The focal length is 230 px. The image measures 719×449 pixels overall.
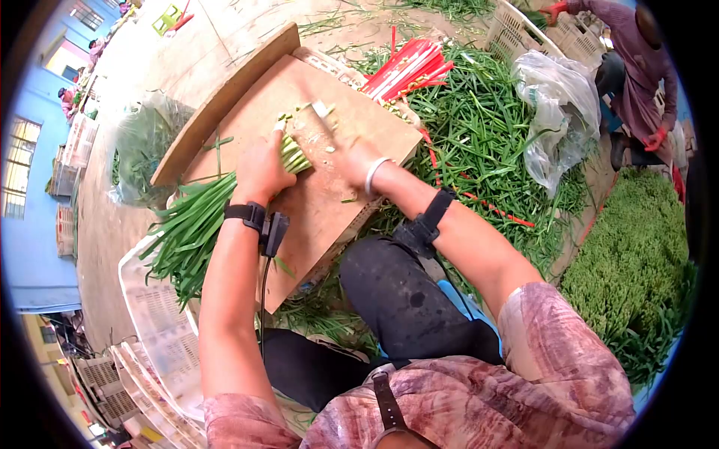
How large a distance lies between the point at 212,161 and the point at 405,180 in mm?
419

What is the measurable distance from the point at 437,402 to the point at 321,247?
0.304 metres

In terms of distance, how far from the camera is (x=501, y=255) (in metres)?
0.212

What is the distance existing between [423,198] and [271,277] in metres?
0.308

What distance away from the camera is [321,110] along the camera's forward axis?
1.365 ft

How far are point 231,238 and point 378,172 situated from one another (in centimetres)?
20.1

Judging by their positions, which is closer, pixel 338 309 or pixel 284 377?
pixel 284 377

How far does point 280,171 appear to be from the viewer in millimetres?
334

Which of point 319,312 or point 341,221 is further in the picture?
point 319,312

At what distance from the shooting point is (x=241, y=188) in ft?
0.965

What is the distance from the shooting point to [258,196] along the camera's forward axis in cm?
29.0

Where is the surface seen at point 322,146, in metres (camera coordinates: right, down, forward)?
(-0.058, -0.119, 0.410)

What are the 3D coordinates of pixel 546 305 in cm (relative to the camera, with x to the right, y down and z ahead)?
(17.4, 8.4, 13.8)

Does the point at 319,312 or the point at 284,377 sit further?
the point at 319,312

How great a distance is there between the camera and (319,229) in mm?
395

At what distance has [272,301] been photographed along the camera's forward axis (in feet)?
1.310

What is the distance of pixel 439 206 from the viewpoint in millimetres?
259

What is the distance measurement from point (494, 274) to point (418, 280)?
14.1 cm

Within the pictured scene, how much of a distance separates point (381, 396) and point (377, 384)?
0.028 metres

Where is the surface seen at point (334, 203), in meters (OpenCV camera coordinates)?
(-0.033, -0.014, 0.398)

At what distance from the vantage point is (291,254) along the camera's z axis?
396 millimetres
